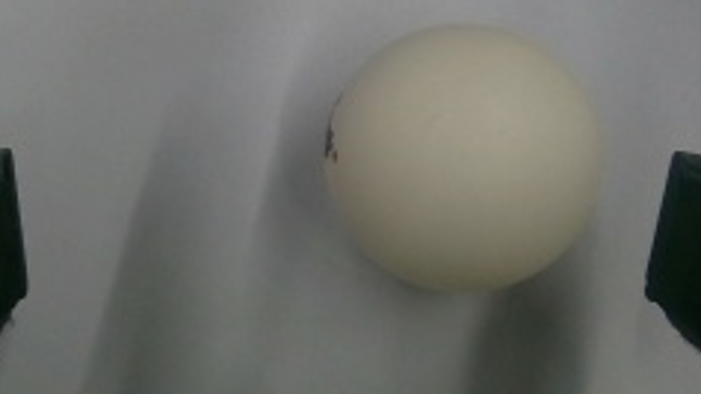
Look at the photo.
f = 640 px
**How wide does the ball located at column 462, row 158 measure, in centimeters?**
The ball located at column 462, row 158: about 3.9 centimeters.

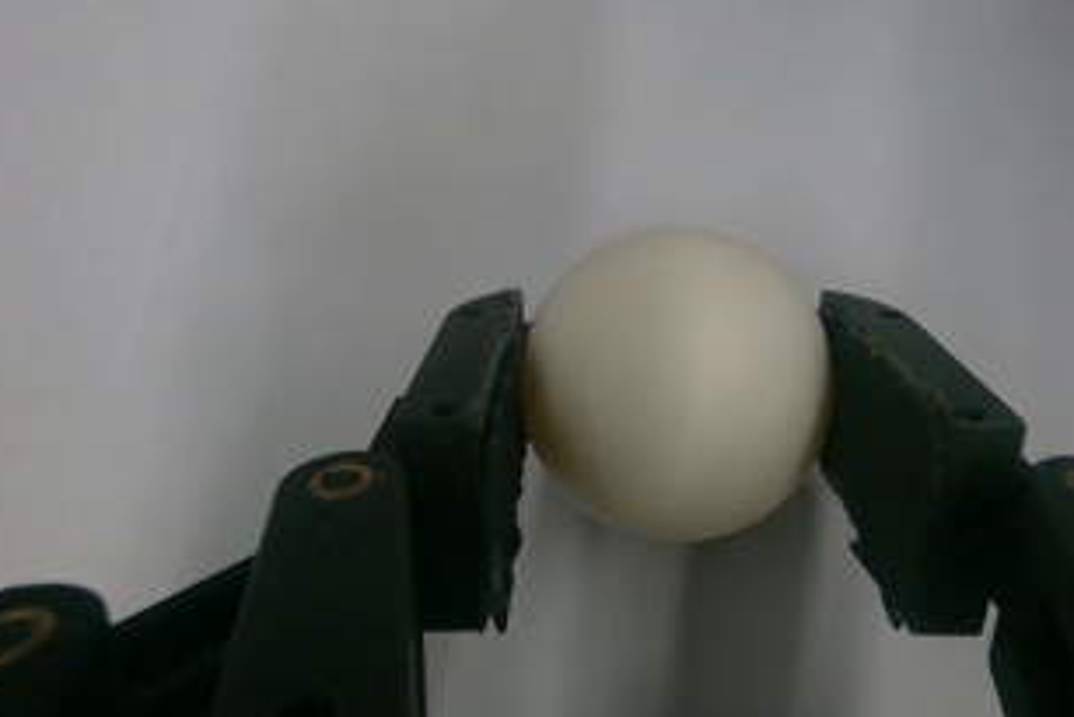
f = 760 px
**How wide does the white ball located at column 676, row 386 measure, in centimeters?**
The white ball located at column 676, row 386: about 3.4 centimeters.

